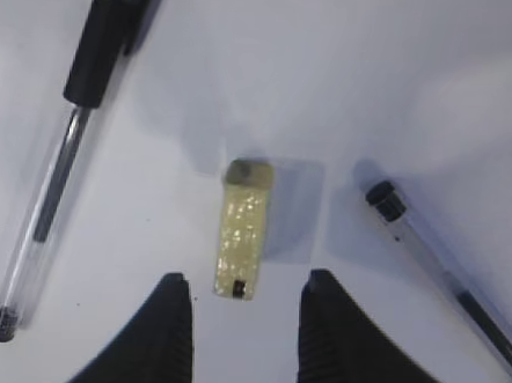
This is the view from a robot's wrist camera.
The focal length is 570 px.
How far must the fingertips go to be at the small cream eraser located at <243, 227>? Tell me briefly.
Measured at the fingertips, my distance to the small cream eraser located at <243, 227> is 1.0in.

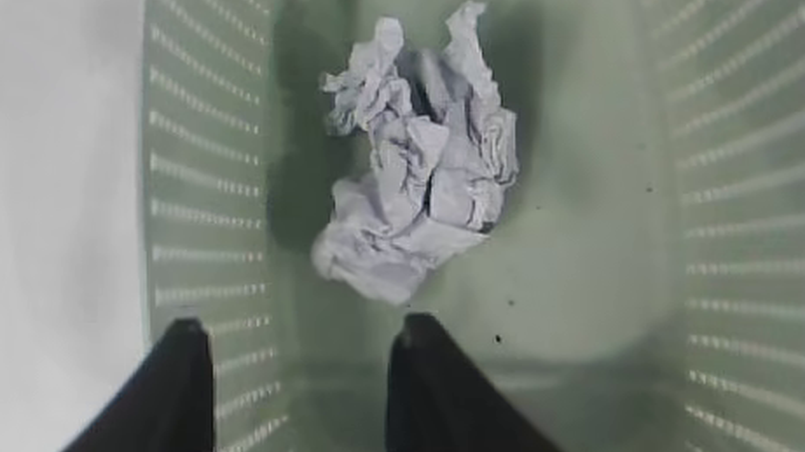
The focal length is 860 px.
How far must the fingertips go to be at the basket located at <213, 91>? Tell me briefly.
Measured at the fingertips, my distance to the basket located at <213, 91> is 5.7in.

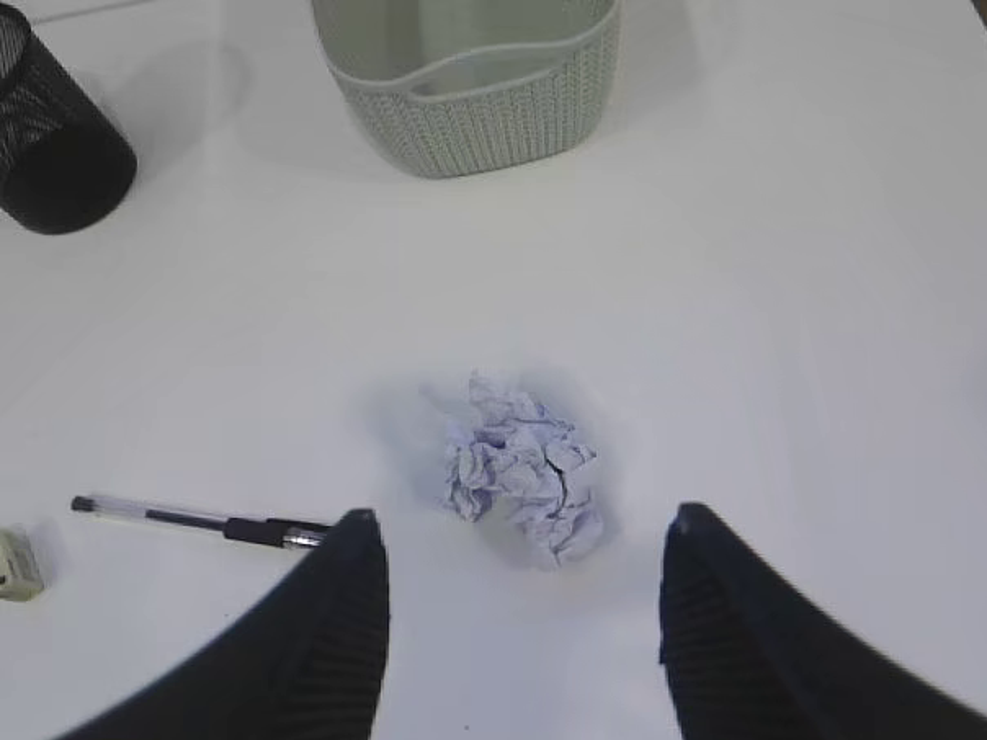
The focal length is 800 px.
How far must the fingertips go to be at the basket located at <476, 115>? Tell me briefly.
Measured at the fingertips, my distance to the basket located at <476, 115> is 12.4in.

